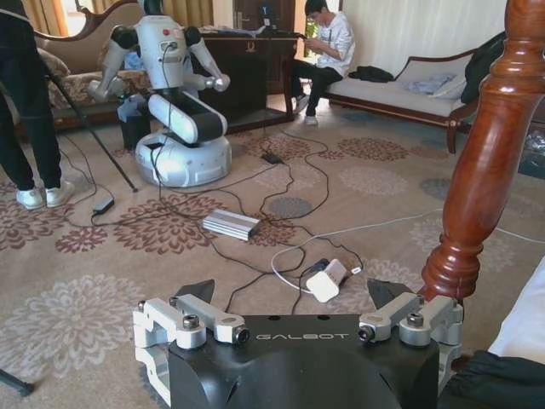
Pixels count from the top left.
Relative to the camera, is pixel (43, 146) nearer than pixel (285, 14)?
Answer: Yes
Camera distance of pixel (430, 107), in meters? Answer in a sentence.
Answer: It's roughly 2.79m from the lens.
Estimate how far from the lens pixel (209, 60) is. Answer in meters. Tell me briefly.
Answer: 2.17m, roughly.
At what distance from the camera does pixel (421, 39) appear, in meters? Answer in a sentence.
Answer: Its depth is about 3.36m.
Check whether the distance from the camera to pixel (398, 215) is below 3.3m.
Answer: Yes
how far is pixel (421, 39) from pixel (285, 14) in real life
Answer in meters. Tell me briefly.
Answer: Roughly 1.88m in a straight line.
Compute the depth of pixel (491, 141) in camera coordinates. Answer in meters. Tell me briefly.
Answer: Approximately 0.55m.
